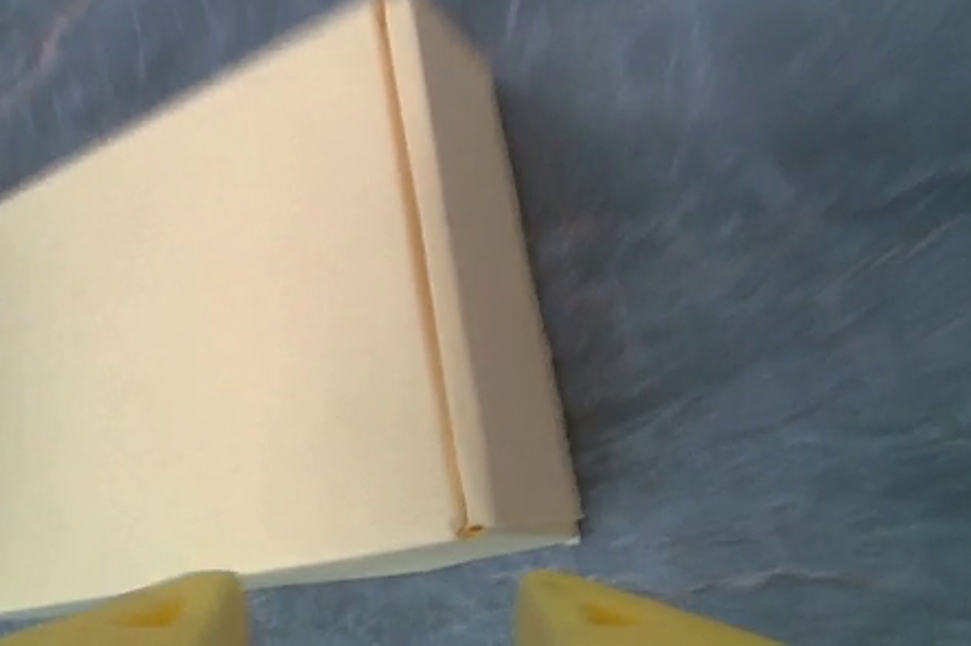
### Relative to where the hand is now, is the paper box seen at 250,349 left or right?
left

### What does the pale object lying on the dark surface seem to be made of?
Cardboard or stiff paper

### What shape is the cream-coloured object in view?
It is a rectangular box shape with flat faces and straight edges.

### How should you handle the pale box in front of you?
Grip it gently by its sides so that you don't crush or dent it.

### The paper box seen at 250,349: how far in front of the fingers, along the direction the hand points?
8 cm

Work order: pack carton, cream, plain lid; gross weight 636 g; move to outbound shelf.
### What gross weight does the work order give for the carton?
636 g

